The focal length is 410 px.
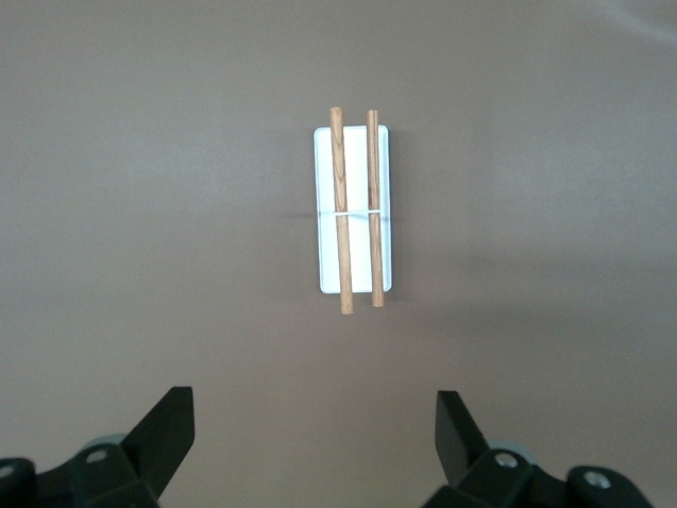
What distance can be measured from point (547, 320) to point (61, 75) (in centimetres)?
80.6

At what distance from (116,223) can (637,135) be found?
0.78 m

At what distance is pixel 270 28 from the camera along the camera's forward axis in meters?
0.58

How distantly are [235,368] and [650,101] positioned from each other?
725 millimetres

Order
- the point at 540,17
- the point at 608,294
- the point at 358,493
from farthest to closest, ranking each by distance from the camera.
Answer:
the point at 358,493 > the point at 608,294 > the point at 540,17

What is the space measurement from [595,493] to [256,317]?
573mm

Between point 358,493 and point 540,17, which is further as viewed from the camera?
point 358,493

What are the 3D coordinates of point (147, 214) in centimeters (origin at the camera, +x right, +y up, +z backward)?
(-28.7, 6.0, -61.8)

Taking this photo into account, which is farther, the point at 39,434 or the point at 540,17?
the point at 39,434

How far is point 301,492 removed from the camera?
0.66 m

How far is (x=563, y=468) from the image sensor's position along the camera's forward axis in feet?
2.12

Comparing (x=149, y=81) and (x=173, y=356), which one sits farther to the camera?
(x=173, y=356)

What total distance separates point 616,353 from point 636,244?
0.17 meters

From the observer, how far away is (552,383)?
630mm

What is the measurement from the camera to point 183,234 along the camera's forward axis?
24.43 inches

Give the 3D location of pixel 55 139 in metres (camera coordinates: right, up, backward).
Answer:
(-0.418, 0.169, -0.608)

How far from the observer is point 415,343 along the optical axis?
2.065ft

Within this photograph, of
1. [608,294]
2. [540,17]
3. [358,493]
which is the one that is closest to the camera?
[540,17]

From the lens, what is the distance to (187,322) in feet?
2.08

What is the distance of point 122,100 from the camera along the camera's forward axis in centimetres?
60.0

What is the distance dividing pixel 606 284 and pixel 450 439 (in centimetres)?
60.3

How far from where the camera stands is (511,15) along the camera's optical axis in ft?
1.88

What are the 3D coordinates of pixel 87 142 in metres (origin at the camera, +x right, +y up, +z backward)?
(-0.371, 0.164, -0.608)
